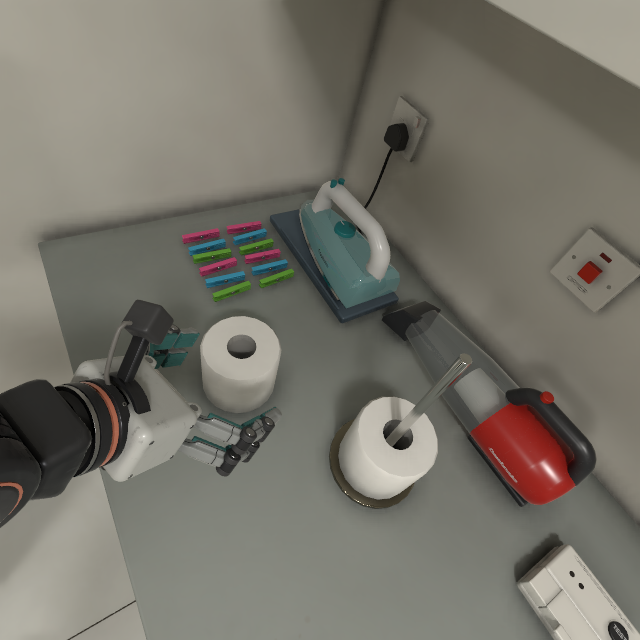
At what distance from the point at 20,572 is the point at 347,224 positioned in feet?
4.36

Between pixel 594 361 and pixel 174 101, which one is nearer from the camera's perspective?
pixel 594 361

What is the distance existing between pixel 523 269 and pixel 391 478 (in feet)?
1.32

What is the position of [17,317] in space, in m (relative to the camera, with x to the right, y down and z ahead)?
(-0.631, -0.005, 0.837)

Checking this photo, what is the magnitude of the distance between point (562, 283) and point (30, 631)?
1.51 metres

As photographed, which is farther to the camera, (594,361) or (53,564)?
(53,564)

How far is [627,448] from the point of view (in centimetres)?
59.3

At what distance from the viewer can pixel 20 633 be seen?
1064 millimetres

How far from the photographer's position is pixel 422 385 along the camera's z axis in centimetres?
68.7

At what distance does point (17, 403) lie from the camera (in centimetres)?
24.7

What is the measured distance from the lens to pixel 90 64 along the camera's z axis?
1.880 feet

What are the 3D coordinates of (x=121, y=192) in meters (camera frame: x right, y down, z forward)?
(-0.368, -0.236, 0.744)

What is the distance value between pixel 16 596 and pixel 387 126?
5.049 feet

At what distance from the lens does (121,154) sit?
691 mm

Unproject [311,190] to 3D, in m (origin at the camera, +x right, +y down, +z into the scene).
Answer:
(-0.021, -0.320, 0.990)

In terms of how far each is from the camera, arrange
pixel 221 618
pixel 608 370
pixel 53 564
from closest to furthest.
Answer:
1. pixel 221 618
2. pixel 608 370
3. pixel 53 564

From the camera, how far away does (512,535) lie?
56.5 cm

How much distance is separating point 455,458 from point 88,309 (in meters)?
0.63

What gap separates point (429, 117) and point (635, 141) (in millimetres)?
335

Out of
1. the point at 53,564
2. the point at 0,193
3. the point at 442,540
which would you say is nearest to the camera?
the point at 442,540

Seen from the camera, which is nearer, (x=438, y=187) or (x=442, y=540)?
(x=442, y=540)

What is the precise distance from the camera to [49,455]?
0.763 feet

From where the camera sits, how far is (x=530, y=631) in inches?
19.64
